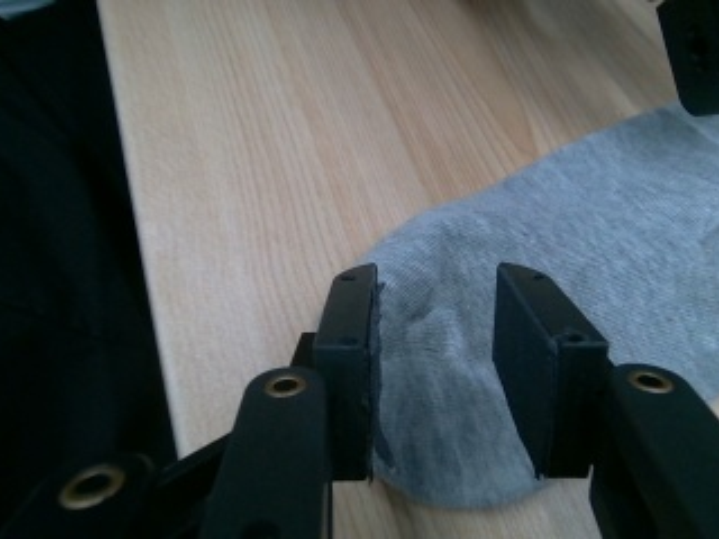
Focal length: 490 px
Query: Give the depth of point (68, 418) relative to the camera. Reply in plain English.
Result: 17.6 centimeters or so.
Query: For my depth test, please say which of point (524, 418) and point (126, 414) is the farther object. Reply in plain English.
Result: Point (126, 414), I'd say.
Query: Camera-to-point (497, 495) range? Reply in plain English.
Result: It's about 11.0 centimeters away.
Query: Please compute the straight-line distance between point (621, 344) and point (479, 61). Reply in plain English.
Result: 11.3 centimeters or so.
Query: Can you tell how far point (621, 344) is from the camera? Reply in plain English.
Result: I'd say 11.3 centimeters.
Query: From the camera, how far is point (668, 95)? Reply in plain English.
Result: Depth: 16.7 centimeters.
